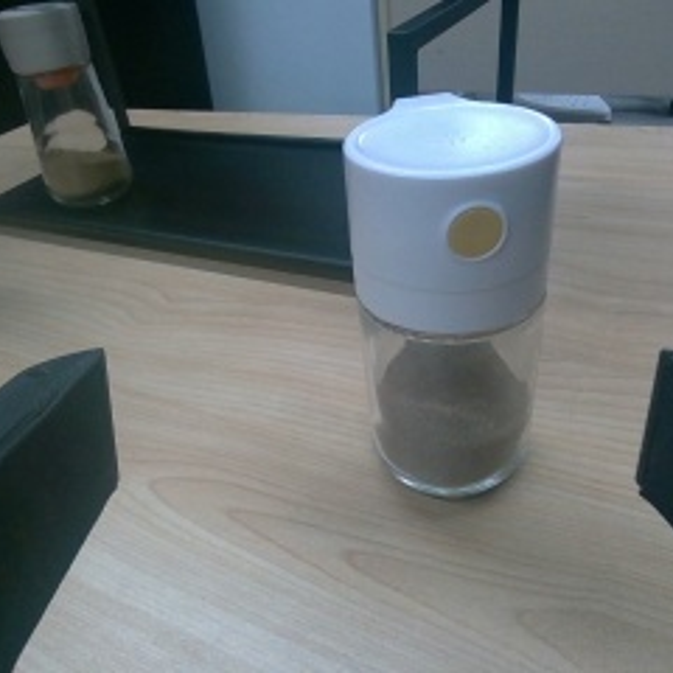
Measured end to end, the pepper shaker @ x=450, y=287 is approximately 15.1 cm.
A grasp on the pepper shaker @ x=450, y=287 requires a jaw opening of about 6.3 cm.
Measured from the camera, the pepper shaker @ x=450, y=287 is 18.9 cm away.
